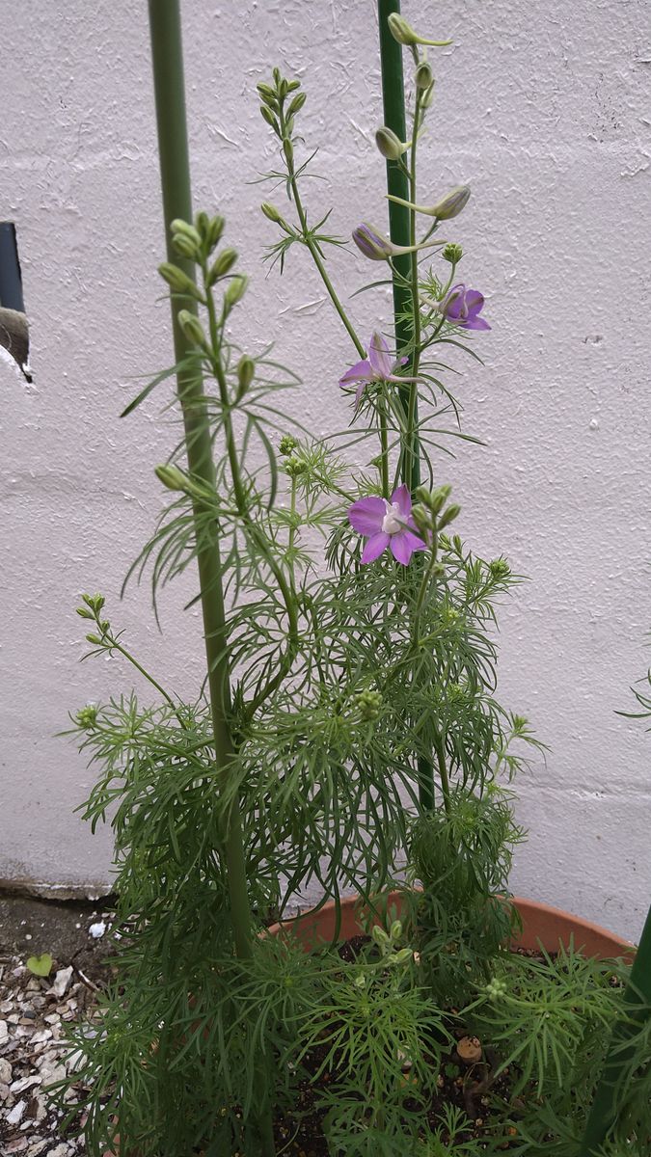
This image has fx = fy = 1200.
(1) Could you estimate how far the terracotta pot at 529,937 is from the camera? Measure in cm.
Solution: 66.5 cm
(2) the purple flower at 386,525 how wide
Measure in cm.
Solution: 2.7 cm
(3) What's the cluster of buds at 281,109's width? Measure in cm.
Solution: 1.5 cm
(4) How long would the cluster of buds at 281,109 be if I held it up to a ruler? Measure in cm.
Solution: 3.6 cm
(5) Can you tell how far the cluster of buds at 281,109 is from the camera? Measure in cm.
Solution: 44.3 cm
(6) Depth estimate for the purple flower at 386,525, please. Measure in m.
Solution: 0.449 m
